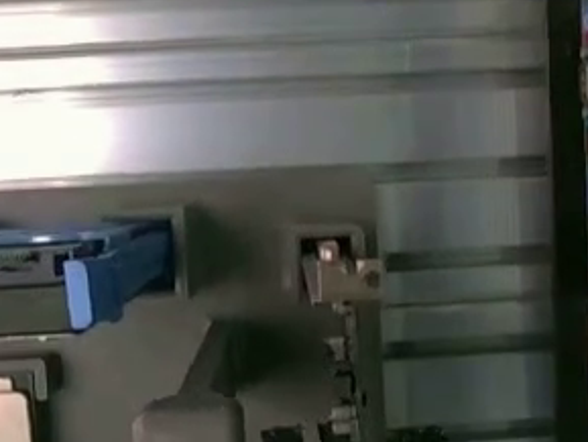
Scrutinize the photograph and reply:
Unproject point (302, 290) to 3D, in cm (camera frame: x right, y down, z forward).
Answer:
(0.3, 2.7, 31.5)

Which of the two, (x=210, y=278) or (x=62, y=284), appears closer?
(x=62, y=284)

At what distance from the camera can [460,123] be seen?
35.3 cm

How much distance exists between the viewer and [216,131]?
353mm

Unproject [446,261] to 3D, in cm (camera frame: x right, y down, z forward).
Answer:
(6.8, 1.8, 35.7)

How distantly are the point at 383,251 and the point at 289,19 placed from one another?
0.361ft

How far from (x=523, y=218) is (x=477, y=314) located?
0.157ft

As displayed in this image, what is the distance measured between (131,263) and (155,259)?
4.4cm

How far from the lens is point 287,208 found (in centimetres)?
35.1

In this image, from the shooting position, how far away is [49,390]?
0.344 metres

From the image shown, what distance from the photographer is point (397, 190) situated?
1.164 ft

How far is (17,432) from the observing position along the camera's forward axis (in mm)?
335

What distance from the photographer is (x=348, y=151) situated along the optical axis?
353mm

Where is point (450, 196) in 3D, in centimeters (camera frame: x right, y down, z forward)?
(7.0, -1.1, 35.5)

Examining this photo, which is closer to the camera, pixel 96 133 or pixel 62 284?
pixel 62 284

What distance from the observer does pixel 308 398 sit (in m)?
0.355

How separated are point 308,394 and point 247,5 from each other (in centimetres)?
17.3

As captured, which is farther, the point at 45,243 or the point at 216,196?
the point at 216,196

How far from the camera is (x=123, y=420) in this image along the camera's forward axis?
352 millimetres

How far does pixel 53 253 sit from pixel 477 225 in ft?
0.687

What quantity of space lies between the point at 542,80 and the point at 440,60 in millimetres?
46
